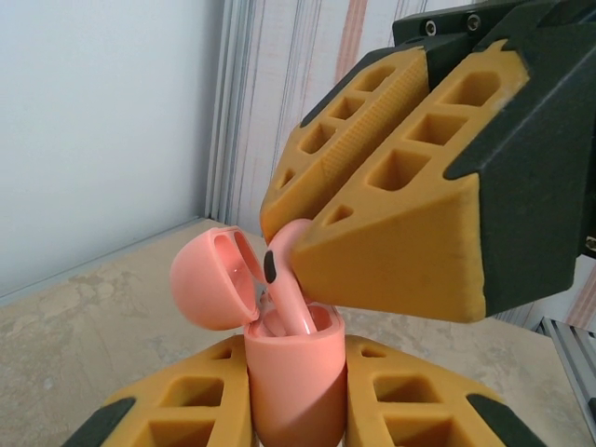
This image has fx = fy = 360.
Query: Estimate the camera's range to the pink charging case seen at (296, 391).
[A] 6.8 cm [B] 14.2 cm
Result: [A] 6.8 cm
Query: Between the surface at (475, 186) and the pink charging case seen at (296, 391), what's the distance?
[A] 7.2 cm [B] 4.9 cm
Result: [B] 4.9 cm
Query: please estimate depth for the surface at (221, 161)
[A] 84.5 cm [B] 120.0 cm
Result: [A] 84.5 cm
